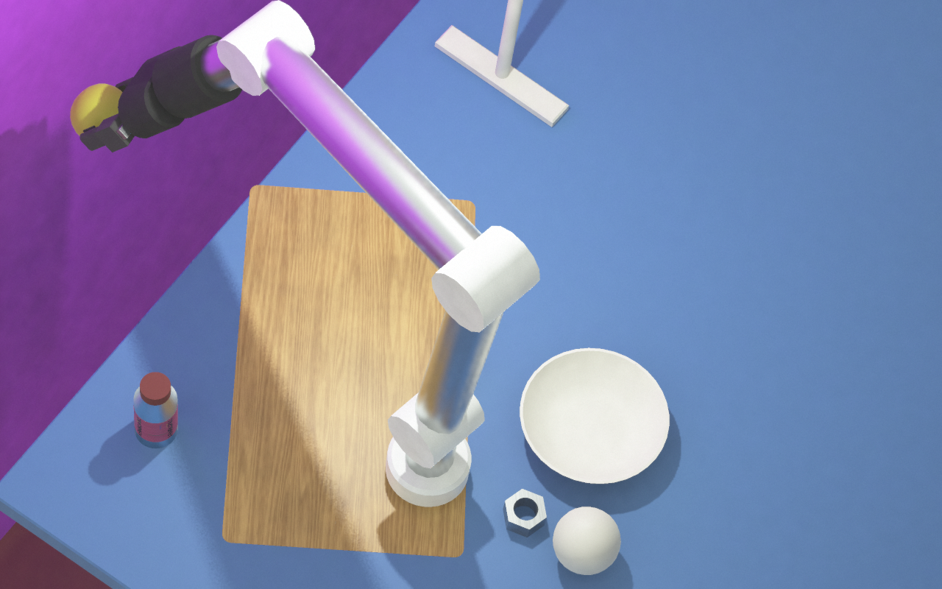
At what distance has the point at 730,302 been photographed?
112.61 inches

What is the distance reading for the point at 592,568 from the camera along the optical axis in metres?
2.656

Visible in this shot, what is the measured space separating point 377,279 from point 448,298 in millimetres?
493

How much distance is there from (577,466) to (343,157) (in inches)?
18.07

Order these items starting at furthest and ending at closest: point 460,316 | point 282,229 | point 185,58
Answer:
point 282,229 → point 185,58 → point 460,316

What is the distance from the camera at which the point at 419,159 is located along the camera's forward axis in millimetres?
2909

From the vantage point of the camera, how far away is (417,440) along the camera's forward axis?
260.6 centimetres

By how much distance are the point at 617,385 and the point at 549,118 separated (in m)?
0.324

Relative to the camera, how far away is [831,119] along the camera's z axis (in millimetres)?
2983

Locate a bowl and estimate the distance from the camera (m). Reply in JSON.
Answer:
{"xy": [594, 415], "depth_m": 2.778}

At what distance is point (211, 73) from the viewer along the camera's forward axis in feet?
8.642

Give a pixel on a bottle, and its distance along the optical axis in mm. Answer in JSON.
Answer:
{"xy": [155, 411], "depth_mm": 2654}

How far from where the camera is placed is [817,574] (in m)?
2.721

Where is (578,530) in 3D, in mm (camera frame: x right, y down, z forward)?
(104, 229, 2649)

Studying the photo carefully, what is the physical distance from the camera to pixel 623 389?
2.787 m

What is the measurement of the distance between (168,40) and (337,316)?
0.531m

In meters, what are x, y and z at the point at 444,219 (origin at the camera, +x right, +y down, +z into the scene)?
(-0.023, -0.066, 2.377)

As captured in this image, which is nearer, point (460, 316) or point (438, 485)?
point (460, 316)

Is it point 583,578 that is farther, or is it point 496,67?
point 496,67
